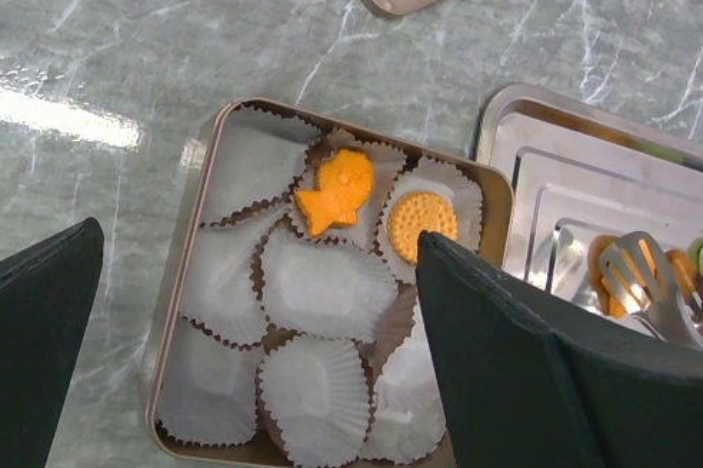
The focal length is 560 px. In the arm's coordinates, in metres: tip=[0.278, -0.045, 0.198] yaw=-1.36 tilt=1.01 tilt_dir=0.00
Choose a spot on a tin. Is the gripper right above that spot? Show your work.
Tin: at (183, 251)
Where the gripper would land: (165, 232)
Offset right in the image ≈ 0.002 m
Offset up in the image ≈ -0.009 m
Image right, in the arm's axes = (cos(yaw), sin(yaw)) = (cos(-1.36), sin(-1.36)) = (0.209, -0.978)
Image up, in the arm's axes = (-sin(yaw), cos(yaw)) = (0.978, 0.209)
Move = offset right · image right + offset up · image up = 0.002 · (0.209, -0.978) + (-0.009) · (0.978, 0.209) = (-0.008, -0.004) m
Target = tip + move = (0.278, -0.045) + (-0.008, -0.004) = (0.270, -0.049) m
Distance to move = √((-0.008)² + (-0.004)²) = 0.009 m
Lined up (within 0.02 m)? 0.009 < 0.02, so yes
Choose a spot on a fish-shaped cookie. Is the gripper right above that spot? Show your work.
Fish-shaped cookie: at (335, 190)
Where the gripper would land: (165, 232)
Offset right in the image ≈ 0.096 m
Offset up in the image ≈ 0.027 m
Image right, in the arm's axes = (cos(yaw), sin(yaw)) = (cos(-1.36), sin(-1.36)) = (0.209, -0.978)
Image up, in the arm's axes = (-sin(yaw), cos(yaw)) = (0.978, 0.209)
Move = offset right · image right + offset up · image up = 0.096 · (0.209, -0.978) + 0.027 · (0.978, 0.209) = (0.046, -0.088) m
Target = tip + move = (0.278, -0.045) + (0.046, -0.088) = (0.324, -0.133) m
Distance to move = √(0.046² + (-0.088)²) = 0.099 m
Lined up (within 0.02 m)? 0.099 ≥ 0.02, so no
